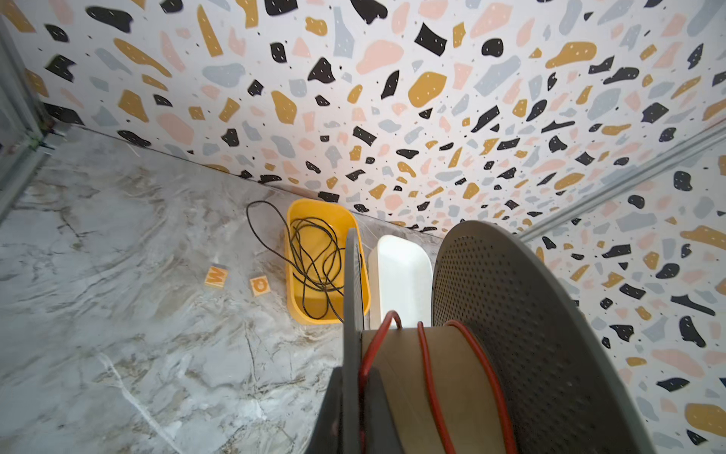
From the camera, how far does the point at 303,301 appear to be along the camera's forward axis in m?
0.495

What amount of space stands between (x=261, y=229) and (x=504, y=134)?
1.790 feet

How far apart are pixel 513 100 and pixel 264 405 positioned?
65.9 centimetres

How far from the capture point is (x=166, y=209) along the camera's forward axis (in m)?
0.456

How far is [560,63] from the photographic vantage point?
42.8cm

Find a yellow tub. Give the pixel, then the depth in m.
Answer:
(291, 275), 0.446 m

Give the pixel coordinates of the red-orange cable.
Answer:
(435, 401)

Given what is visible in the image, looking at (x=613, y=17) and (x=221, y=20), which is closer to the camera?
(x=221, y=20)

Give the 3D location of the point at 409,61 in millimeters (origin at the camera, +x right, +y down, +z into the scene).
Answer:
(82, -265, 407)

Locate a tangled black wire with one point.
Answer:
[314,255]

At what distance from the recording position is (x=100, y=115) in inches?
17.39

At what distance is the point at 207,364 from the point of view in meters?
0.389

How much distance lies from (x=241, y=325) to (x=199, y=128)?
1.138 ft

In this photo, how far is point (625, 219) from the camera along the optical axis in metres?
0.673

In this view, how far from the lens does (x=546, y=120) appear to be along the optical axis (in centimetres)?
51.8

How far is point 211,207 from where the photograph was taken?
0.498 metres

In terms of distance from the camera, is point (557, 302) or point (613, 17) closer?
point (557, 302)

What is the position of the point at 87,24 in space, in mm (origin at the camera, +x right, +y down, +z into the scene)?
(-358, -267, 339)

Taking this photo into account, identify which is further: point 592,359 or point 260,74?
point 260,74

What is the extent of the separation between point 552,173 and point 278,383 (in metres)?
0.764
